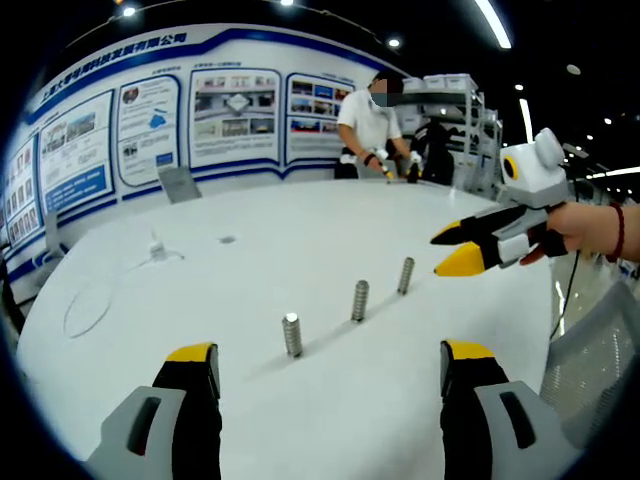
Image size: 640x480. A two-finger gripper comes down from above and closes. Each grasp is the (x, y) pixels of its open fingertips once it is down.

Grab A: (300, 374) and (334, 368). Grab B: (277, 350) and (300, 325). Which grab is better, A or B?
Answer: B

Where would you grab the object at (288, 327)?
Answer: [[277, 341], [307, 337]]

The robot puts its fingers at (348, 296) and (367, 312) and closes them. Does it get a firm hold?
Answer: Yes

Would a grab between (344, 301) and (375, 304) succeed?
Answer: Yes

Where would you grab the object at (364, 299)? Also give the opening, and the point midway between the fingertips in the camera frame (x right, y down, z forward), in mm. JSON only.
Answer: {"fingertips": [[344, 303], [374, 304]], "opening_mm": 36, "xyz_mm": [40, 69, 241]}

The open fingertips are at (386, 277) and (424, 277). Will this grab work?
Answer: Yes

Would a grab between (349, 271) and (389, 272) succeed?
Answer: No

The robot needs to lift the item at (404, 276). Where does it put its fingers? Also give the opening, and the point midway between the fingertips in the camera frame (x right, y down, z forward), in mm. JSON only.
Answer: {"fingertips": [[388, 276], [422, 278]], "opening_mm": 53, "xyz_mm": [116, 47, 290]}

